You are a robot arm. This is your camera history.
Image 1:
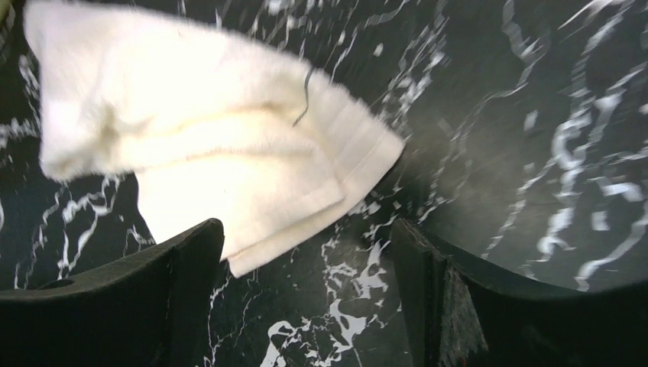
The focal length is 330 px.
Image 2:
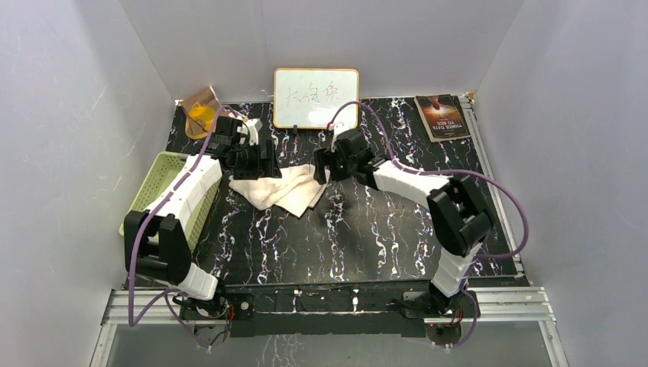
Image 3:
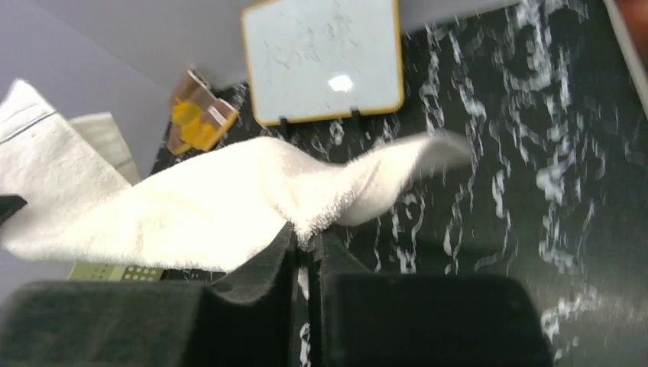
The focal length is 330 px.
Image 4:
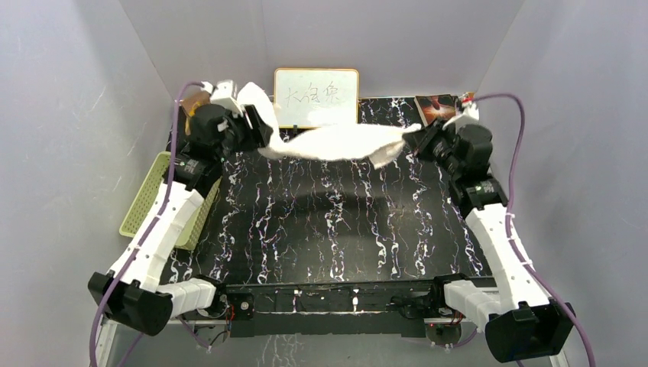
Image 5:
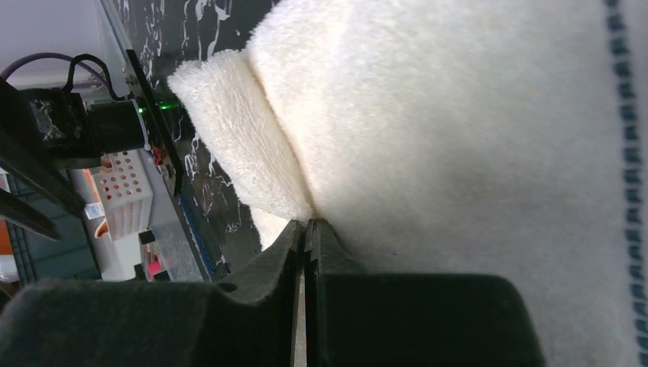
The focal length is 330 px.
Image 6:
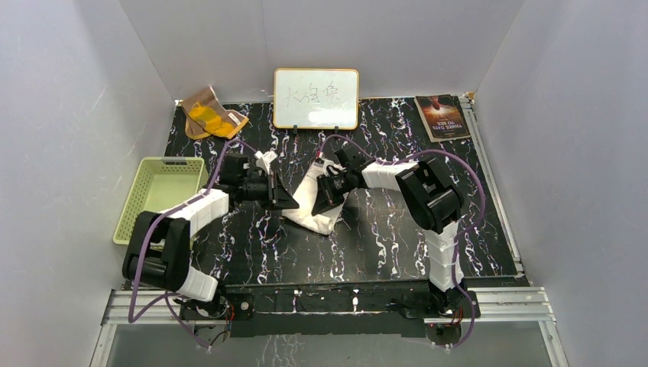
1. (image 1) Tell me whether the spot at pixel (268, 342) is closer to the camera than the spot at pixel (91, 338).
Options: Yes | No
No
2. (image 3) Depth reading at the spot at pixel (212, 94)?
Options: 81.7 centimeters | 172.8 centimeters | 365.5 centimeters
81.7 centimeters
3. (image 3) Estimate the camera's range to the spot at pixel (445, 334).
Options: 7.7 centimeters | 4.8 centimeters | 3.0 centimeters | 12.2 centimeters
3.0 centimeters
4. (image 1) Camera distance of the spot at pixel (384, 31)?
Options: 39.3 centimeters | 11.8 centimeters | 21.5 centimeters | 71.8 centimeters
21.5 centimeters
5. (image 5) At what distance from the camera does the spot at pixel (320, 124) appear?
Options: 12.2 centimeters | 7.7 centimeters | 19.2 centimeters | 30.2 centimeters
12.2 centimeters
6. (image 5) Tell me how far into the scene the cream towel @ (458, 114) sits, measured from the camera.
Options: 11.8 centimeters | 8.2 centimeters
8.2 centimeters
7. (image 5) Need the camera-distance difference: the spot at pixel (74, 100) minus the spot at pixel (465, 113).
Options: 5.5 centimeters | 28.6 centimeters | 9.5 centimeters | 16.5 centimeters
28.6 centimeters
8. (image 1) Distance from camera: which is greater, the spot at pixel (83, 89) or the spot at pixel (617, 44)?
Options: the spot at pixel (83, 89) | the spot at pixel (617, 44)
the spot at pixel (83, 89)
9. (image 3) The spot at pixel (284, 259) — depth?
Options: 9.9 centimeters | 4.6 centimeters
9.9 centimeters
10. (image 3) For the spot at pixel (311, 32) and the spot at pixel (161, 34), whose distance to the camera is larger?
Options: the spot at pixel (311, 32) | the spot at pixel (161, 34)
the spot at pixel (161, 34)
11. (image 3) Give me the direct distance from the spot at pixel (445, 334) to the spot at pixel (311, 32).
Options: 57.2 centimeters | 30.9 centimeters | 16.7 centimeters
57.2 centimeters
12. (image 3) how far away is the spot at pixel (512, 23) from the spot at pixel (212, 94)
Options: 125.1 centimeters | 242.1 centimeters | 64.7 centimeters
64.7 centimeters
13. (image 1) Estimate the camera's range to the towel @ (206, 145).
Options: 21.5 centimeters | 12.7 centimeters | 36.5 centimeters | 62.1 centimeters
21.5 centimeters
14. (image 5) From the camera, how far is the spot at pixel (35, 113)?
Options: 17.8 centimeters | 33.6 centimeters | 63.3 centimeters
33.6 centimeters
